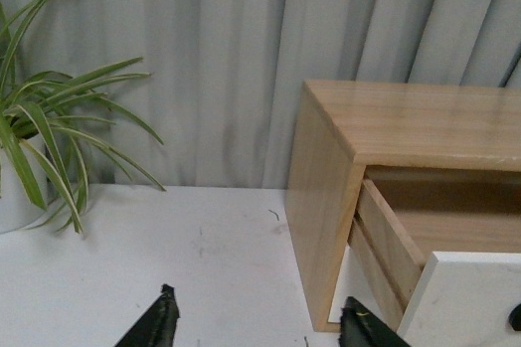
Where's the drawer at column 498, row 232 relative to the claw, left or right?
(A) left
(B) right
B

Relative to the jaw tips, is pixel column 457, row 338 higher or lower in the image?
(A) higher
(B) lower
B

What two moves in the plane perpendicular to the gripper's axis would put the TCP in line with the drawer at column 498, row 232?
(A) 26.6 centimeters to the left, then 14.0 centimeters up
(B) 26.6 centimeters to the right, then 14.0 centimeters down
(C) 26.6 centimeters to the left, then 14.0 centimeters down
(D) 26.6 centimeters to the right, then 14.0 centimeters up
B

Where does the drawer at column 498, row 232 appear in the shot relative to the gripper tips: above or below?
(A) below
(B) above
B

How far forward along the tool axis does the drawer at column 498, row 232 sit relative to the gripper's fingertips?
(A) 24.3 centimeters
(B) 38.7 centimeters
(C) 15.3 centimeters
A

